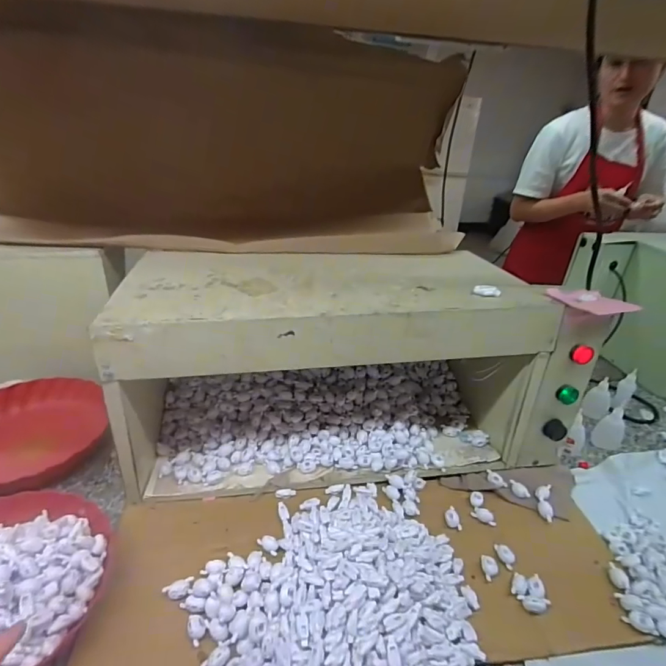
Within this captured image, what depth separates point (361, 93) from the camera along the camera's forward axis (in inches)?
33.36

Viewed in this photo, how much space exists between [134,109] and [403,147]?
0.531 metres

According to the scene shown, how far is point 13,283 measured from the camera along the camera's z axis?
0.721 meters

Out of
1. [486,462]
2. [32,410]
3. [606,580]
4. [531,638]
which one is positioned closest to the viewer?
[531,638]

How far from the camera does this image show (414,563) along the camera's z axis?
1.631 feet

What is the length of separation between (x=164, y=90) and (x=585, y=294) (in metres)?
0.817

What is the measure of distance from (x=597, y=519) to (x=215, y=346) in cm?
60.0

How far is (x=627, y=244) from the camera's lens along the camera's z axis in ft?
3.388

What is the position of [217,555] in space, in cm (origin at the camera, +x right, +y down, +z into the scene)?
(-15.1, 28.9, 54.6)

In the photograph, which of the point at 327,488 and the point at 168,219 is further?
the point at 168,219

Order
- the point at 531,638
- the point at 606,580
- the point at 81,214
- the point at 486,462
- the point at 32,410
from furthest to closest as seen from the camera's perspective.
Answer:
the point at 81,214, the point at 32,410, the point at 486,462, the point at 606,580, the point at 531,638

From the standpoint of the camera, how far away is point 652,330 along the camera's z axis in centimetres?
100.4

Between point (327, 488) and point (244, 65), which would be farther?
point (244, 65)

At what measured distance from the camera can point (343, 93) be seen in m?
0.849

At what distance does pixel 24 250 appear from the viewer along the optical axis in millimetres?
710

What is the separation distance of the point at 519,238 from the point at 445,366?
101.5cm

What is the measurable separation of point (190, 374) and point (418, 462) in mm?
377

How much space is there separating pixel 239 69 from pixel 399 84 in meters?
0.315

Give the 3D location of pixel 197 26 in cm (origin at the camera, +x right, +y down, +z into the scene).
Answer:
(-24.5, -55.6, 75.9)

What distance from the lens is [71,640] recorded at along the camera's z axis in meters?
0.447

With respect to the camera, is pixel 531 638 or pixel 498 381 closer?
pixel 531 638

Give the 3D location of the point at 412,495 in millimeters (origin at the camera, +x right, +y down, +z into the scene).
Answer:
(118, 240, 619)

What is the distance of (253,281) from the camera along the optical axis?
605mm
